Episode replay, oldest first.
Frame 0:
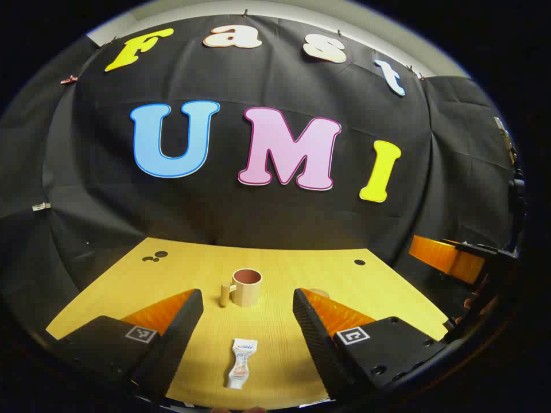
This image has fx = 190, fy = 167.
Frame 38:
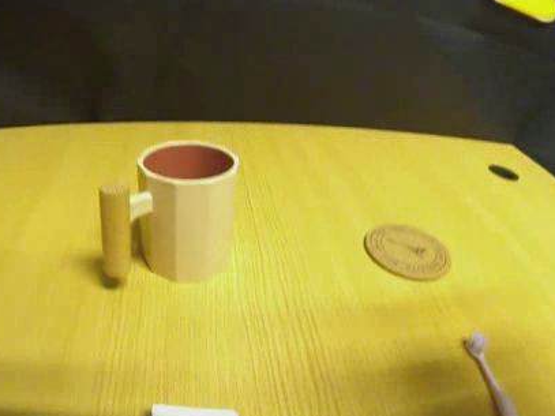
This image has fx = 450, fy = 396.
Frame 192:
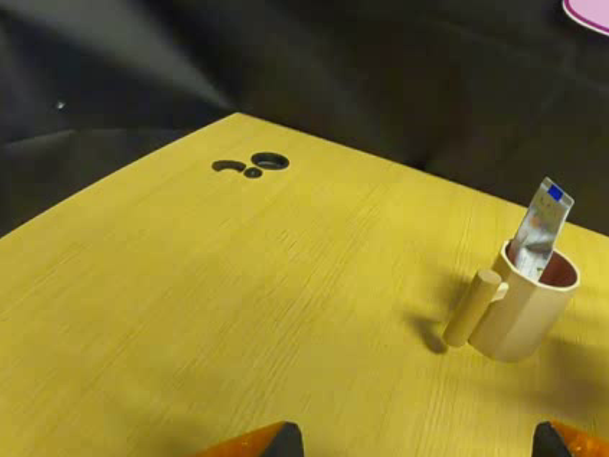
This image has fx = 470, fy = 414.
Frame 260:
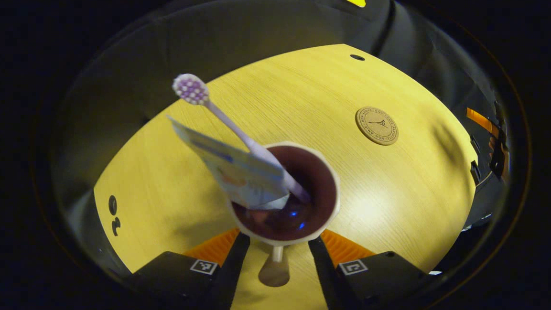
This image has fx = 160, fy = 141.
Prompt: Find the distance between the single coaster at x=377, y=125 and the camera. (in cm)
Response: 22.3

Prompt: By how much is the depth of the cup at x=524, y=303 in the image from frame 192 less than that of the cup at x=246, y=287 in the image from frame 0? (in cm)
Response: 7.2

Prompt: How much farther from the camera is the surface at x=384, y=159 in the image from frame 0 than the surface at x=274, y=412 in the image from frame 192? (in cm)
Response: 34.9

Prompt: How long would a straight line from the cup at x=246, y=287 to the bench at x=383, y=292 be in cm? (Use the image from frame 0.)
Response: 49.1

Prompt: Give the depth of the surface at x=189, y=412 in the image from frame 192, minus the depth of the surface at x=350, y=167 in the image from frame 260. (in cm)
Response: 10.4

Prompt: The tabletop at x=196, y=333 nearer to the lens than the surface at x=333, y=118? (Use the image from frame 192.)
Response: Yep

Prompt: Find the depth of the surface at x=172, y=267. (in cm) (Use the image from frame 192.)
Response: 42.8

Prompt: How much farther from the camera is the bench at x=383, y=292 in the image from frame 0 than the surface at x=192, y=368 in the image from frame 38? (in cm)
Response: 23.8

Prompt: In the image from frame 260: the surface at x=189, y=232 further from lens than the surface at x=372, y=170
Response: Nope

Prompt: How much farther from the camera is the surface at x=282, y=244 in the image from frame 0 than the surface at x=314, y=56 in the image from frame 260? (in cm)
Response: 42.1

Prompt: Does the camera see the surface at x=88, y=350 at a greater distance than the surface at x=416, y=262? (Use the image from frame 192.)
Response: Nope

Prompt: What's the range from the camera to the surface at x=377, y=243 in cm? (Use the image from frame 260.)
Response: 14.2

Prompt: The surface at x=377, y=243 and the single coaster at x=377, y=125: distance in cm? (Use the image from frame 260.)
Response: 21.9

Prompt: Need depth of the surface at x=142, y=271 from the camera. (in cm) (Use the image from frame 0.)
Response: 45.2

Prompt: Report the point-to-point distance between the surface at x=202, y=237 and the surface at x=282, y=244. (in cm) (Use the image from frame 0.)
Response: 33.5

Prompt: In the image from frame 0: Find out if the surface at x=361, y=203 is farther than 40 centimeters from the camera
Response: Yep

